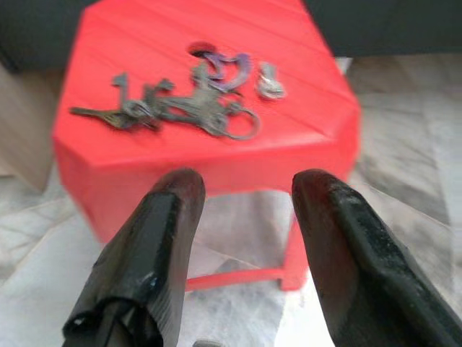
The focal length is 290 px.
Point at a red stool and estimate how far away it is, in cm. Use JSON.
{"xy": [141, 37], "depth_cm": 28.6}
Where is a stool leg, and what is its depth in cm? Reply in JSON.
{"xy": [296, 262], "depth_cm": 44.9}
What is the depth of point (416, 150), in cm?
78.5
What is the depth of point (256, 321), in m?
0.547
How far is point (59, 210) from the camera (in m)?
0.674
